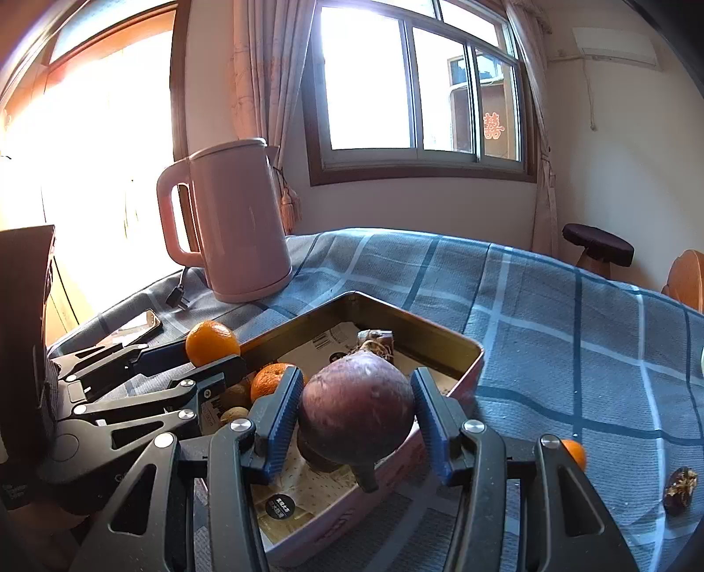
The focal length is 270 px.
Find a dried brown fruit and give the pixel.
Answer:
(680, 484)

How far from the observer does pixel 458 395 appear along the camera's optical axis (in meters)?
0.158

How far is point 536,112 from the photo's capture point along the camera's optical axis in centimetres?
134.7

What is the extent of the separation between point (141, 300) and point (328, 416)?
0.440 metres

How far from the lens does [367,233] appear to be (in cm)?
41.6

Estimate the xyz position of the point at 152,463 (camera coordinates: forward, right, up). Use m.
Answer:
(0.050, -0.058, -0.046)

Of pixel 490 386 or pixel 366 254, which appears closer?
pixel 490 386

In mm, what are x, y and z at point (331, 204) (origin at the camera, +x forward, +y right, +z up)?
(1126, -101, 432)

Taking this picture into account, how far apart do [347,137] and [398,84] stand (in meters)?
0.461

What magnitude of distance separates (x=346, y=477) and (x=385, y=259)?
0.934ft

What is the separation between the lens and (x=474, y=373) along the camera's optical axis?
16.9 cm

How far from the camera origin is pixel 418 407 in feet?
0.322

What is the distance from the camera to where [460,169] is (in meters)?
1.341

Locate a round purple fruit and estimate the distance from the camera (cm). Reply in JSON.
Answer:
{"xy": [357, 412], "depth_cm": 8.5}

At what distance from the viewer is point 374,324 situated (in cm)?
26.7

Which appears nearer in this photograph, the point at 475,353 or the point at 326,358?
the point at 475,353

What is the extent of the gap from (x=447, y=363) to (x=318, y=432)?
160 millimetres

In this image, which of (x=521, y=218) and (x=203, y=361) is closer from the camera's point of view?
(x=203, y=361)

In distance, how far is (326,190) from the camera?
1090 millimetres
